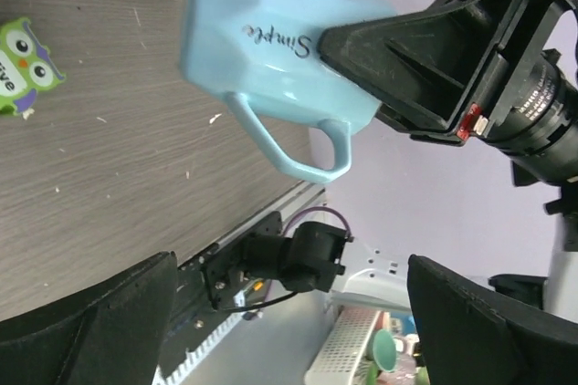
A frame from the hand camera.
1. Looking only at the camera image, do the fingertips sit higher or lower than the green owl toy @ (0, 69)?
lower
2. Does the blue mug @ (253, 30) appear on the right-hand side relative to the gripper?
no
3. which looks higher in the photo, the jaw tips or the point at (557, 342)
the jaw tips
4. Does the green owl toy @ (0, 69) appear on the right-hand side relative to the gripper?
no
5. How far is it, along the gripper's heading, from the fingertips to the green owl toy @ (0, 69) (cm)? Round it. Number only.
16
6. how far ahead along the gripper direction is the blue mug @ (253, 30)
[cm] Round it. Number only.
10
